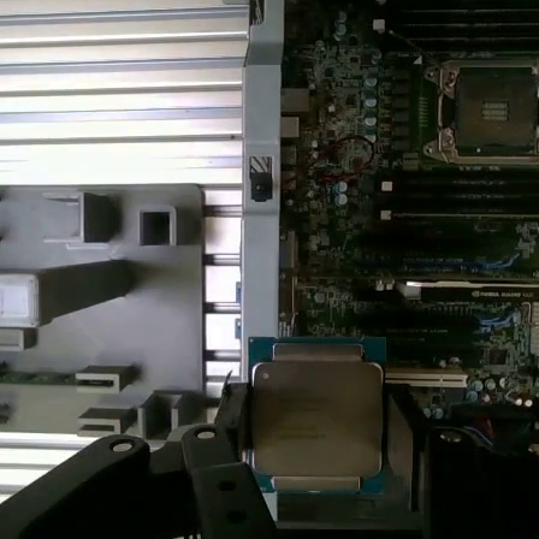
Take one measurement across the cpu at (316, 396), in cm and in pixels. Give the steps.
True size ~ 5.0 cm
Edges: (316, 339), (316, 491)
Apparent size = 491 - 339 = 152 px
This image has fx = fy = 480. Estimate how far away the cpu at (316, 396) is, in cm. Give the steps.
Depth = focal length * true size / apparent size = 480 * 5.0 / 152 = 15.8 cm
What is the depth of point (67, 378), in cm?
38.3
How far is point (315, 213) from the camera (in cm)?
36.0
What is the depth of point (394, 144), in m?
0.353
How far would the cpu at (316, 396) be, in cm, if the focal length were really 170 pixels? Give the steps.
Depth = focal length * true size / apparent size = 170 * 5.0 / 152 = 5.6 cm
